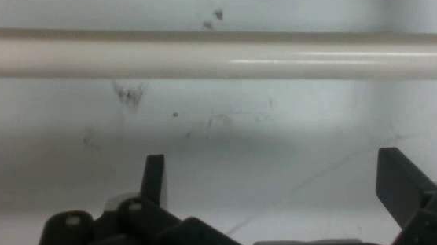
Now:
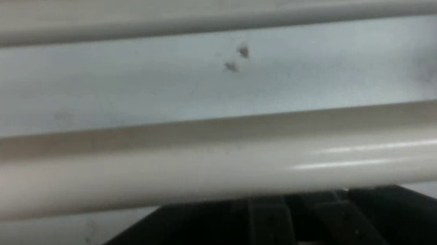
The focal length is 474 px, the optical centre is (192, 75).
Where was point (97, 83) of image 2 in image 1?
[101, 28]
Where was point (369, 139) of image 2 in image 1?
[281, 48]
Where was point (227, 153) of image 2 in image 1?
[192, 49]
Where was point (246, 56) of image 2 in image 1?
[220, 18]
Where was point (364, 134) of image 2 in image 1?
[279, 45]
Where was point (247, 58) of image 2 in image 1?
[221, 20]
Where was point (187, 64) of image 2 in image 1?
[173, 20]
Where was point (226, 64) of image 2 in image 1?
[204, 23]
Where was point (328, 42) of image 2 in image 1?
[285, 14]
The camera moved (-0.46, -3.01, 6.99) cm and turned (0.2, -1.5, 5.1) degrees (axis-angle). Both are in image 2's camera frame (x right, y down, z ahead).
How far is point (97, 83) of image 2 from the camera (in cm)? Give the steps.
Match in image 1: (101, 28)
Lens distortion: small
Corrected for the turn = (101, 28) rotated by (-0.2, 1.5, -5.1) degrees = (110, 38)
Parallax in y = 38 - 83 = -45 px
Pixels from centre = 38 - 75 = -37 px
Depth = (focal length * move down - pixels from centre * move ahead) / parallax = (474 * (-3.01) - (-37) * 6.99) / (-45) = (-1426.74 - (-258.63)) / (-45) = -1168.11 / (-45) = 26.0 cm
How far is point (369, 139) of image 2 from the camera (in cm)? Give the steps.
Match in image 1: (281, 48)
Lens distortion: small
Corrected for the turn = (281, 48) rotated by (-0.2, 1.5, -5.1) degrees = (291, 41)
Parallax in y = 41 - 139 = -98 px
Pixels from centre = 41 - 75 = -34 px
Depth = (focal length * move down - pixels from centre * move ahead) / parallax = (474 * (-3.01) - (-34) * 6.99) / (-98) = (-1426.74 - (-237.66)) / (-98) = -1189.08 / (-98) = 12.1 cm
